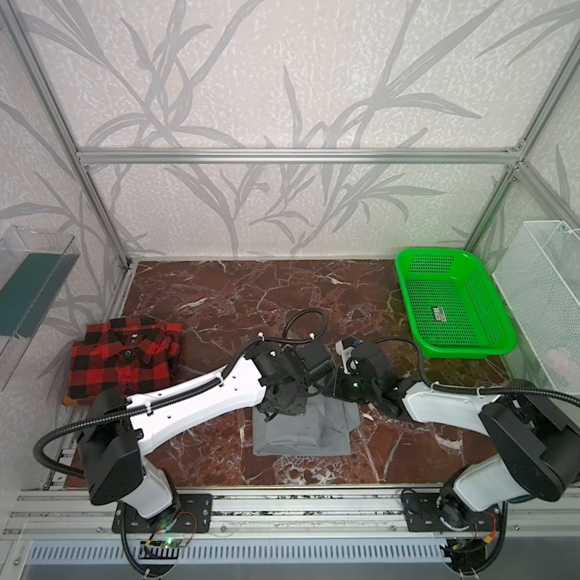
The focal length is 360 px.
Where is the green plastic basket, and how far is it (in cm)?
(454, 311), 110.9 cm
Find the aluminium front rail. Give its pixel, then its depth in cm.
(29, 513), 76.9 cm
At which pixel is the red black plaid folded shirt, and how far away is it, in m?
(117, 351), 0.909 m
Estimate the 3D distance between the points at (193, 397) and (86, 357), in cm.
58.1
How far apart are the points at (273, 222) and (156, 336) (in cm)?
51.9
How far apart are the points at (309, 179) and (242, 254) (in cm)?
37.4
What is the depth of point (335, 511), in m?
0.772
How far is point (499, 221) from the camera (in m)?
1.110
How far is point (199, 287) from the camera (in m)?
1.171
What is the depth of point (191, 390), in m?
0.465
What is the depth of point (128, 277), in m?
1.231
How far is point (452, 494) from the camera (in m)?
0.660
